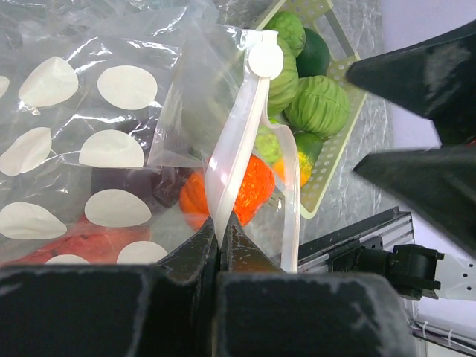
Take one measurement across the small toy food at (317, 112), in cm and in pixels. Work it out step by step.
Actual span ≈ 7.8 cm
Opposite edges: (308, 132), (332, 80)
Span in pixels = √((332 - 308)² + (132 - 80)²) = 57 px
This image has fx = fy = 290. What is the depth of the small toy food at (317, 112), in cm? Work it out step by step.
Depth = focal length · actual span / span in pixels = 290 · 7.8 / 57 = 39.7 cm
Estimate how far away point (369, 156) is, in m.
0.138
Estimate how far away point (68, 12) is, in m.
0.280
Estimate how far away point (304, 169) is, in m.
0.386
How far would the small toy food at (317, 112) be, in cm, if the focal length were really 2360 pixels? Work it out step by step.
Depth = focal length · actual span / span in pixels = 2360 · 7.8 / 57 = 322.9 cm
